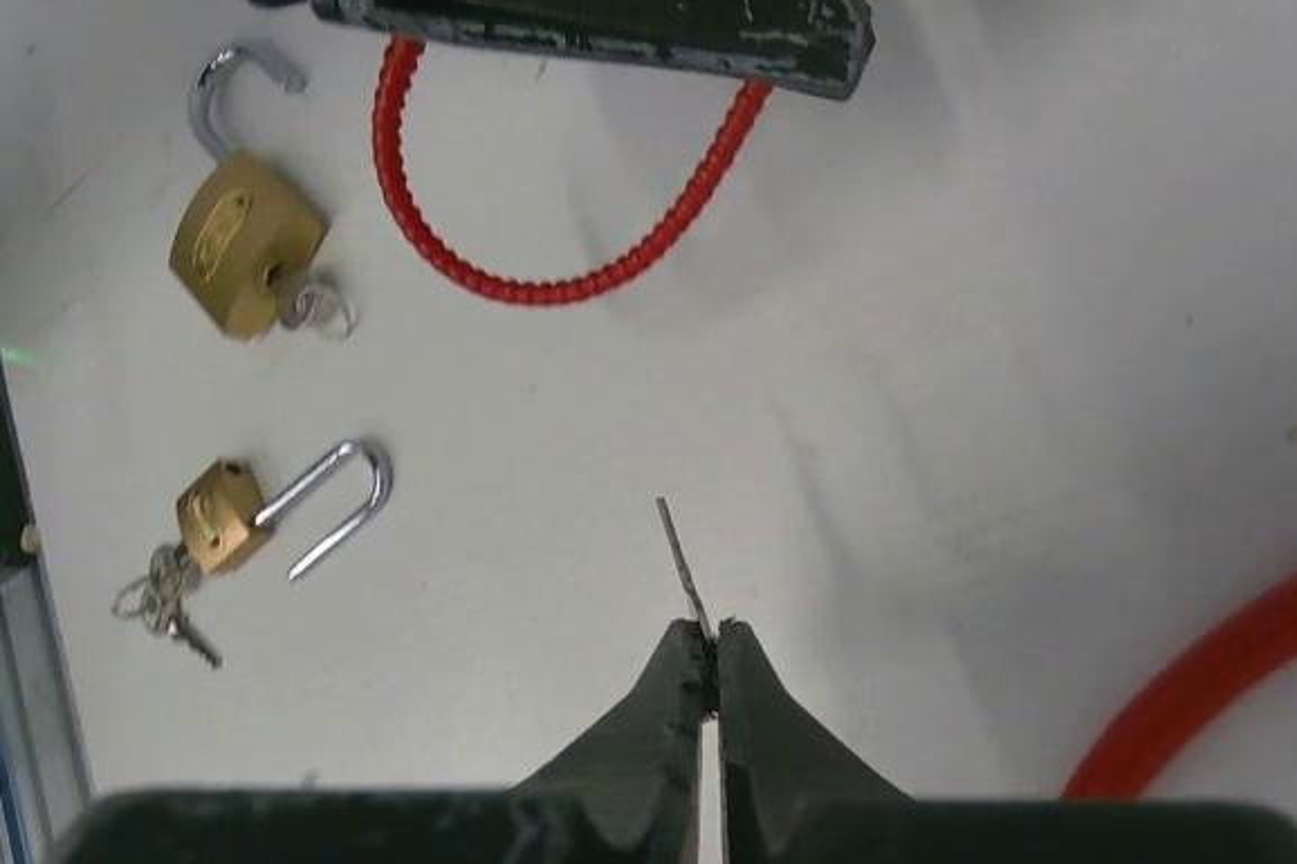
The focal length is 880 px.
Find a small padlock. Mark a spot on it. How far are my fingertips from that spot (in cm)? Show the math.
Where the fingertips would meet: at (712, 637), depth ≈ 14.9 cm
Small padlock: at (216, 510), depth ≈ 28.0 cm
Ahead = object depth − fingertip depth = 28.0 − 14.9 = 13.1 cm
Right of the fingertips ≈ -16.1 cm
Down from the fingertips ≈ -2.5 cm
Total distance = √(ahead² + right² + down²) = √(13.1² + (-16.1)² + (-2.5)²) = 20.9 cm
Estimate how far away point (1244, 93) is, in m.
0.17
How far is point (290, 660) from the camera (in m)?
0.28
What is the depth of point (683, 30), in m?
0.14
